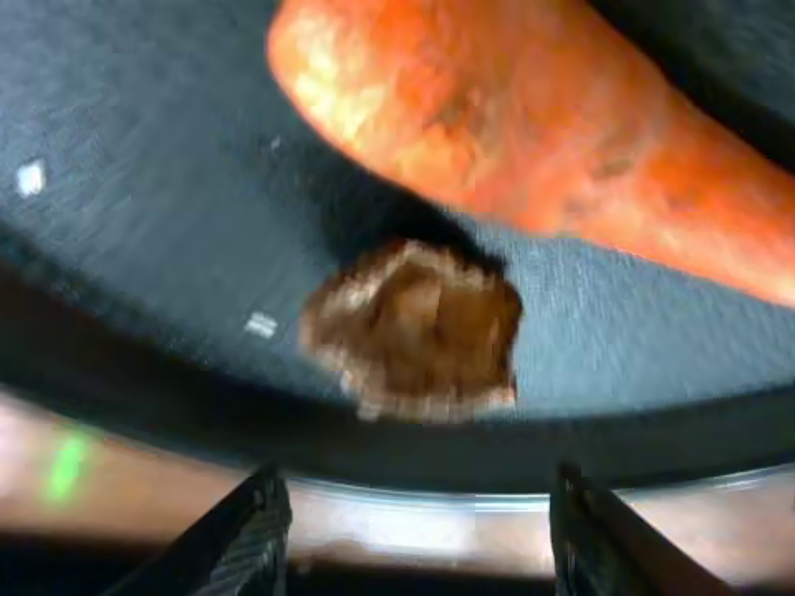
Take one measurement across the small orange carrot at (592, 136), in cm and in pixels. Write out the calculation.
Real size ≈ 2.9 cm
Endpoints: (564, 234), (621, 37)
Size in pixels = √((621 - 564)² + (234 - 37)²) = 205 px
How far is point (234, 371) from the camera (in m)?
0.137
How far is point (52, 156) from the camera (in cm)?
9.4
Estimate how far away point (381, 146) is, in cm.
7.1
